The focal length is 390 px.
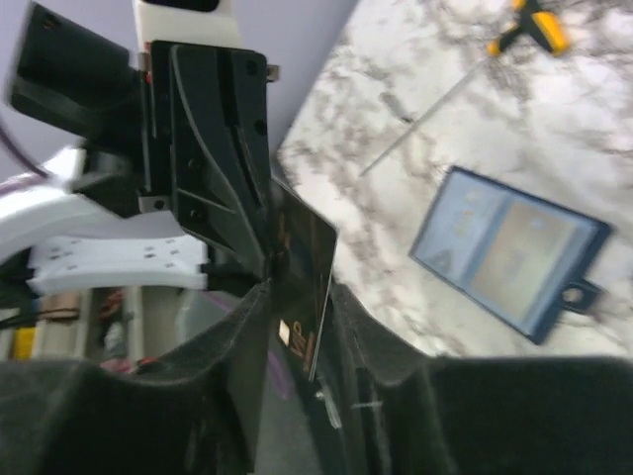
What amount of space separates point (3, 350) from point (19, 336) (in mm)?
78

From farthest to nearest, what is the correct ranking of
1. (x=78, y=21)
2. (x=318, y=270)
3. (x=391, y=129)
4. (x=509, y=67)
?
(x=78, y=21), (x=391, y=129), (x=509, y=67), (x=318, y=270)

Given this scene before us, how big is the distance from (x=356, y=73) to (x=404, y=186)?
0.704 ft

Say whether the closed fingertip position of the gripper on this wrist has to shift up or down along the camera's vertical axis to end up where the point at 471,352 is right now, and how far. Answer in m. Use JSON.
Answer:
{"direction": "down", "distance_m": 0.081}

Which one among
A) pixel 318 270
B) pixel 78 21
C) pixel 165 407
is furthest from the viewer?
pixel 78 21

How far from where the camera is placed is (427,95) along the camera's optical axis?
43.6 centimetres

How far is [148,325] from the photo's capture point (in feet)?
5.92

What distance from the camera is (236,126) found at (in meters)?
0.21

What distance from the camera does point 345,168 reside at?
54.4 centimetres

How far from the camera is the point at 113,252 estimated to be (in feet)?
1.53

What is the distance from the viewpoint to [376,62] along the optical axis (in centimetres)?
52.4

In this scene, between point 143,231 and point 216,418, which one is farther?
point 143,231

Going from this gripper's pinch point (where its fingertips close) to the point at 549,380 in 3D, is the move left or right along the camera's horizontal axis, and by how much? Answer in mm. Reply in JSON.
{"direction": "right", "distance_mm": 25}

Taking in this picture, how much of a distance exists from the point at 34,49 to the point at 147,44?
0.07m

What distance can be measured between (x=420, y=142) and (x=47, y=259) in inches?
17.50

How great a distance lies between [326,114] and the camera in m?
0.61

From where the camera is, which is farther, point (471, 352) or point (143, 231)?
point (143, 231)

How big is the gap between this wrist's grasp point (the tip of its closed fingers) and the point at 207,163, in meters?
0.11

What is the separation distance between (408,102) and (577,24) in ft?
0.59

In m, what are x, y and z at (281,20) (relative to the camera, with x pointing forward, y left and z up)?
(0.621, 0.062, 0.355)

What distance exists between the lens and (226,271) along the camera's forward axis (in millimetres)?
497

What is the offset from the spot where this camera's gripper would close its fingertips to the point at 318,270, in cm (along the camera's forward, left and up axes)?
(1.0, -0.6, 0.7)

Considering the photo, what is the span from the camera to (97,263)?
1.482ft

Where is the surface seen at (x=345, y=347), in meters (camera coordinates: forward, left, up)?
(0.087, -0.006, -0.024)

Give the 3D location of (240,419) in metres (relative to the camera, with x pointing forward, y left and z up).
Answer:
(0.081, 0.016, -0.037)

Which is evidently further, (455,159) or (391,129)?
(391,129)

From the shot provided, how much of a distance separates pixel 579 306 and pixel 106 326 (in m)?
1.96
